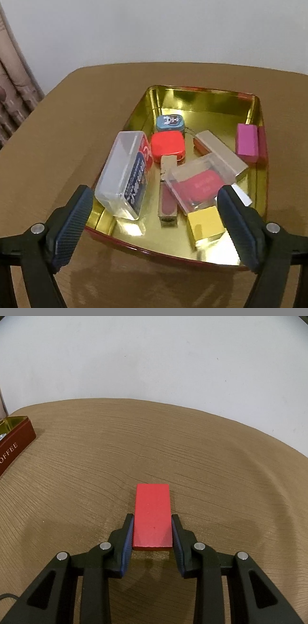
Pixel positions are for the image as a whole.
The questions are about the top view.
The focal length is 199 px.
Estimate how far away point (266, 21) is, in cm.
33.2
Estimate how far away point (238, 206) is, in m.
0.085
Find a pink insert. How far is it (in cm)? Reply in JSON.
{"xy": [199, 184], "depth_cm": 19.8}
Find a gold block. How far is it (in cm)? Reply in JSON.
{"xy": [204, 225], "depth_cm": 16.3}
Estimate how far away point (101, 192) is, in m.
0.178
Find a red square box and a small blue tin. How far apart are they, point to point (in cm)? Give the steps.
Red square box: at (168, 144), depth ≈ 25.5 cm
Small blue tin: at (171, 123), depth ≈ 28.3 cm
Gap in the image plane ≈ 3.0 cm
Depth gap = 28.3 - 25.5 = 2.8 cm
Total distance = √(gap in the image plane² + depth gap²) = √(3.0² + 2.8²) = 4.1 cm
